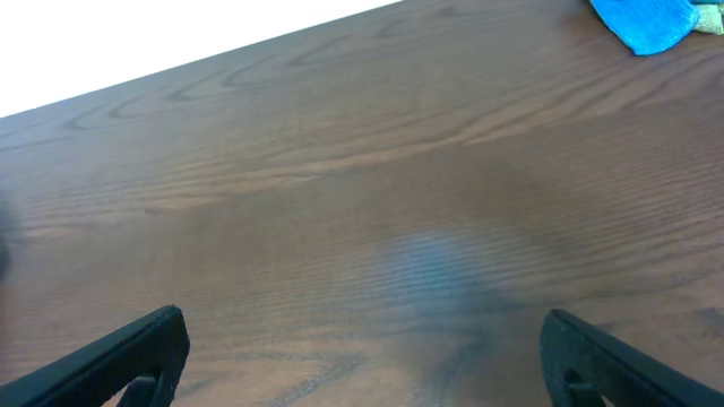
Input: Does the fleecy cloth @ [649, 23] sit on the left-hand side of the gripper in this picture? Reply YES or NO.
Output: NO
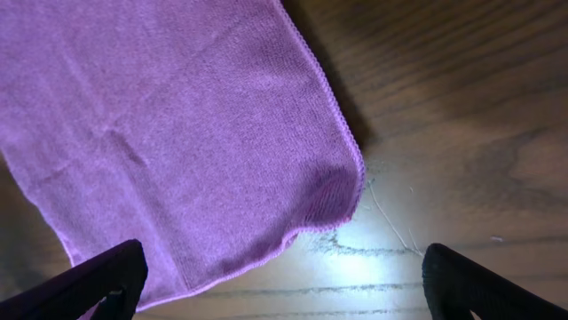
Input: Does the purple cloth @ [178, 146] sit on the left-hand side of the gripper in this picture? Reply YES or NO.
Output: YES
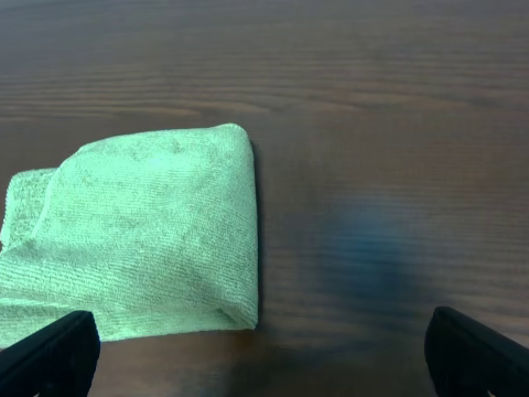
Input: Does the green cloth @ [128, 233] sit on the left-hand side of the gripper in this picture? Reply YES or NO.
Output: YES
